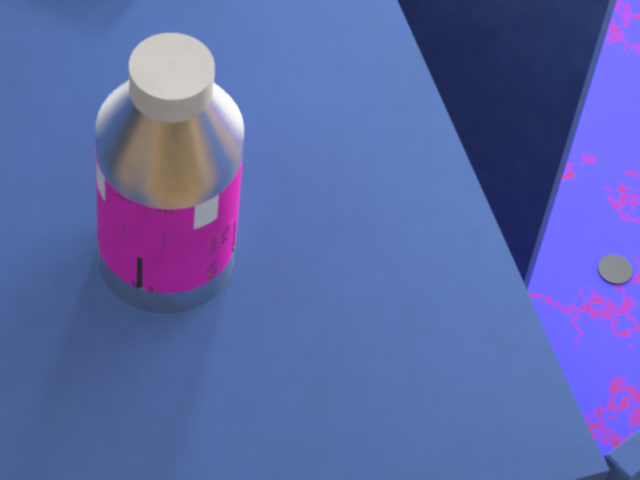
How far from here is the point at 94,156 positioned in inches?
32.69

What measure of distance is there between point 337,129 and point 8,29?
14.8 centimetres

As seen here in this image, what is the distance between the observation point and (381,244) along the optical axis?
0.817 m

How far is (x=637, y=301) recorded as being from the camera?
133.9cm

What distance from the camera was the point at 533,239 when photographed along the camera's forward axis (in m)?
1.237

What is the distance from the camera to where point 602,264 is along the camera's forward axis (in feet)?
4.433

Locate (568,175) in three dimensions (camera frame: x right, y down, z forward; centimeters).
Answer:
(17.2, -4.5, 139.3)

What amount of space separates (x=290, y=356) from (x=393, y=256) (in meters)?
0.064

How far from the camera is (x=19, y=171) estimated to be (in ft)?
2.700

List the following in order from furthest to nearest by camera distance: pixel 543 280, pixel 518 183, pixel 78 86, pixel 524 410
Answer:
pixel 543 280 > pixel 518 183 > pixel 78 86 > pixel 524 410

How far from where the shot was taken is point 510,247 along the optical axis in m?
1.257

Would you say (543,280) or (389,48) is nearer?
(389,48)

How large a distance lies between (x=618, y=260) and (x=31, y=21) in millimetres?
595

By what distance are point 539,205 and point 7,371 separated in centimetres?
51.0

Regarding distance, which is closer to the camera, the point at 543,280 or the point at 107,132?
the point at 107,132

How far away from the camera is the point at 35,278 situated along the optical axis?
0.795 metres

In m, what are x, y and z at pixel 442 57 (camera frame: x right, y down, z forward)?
(0.071, -0.105, 1.161)
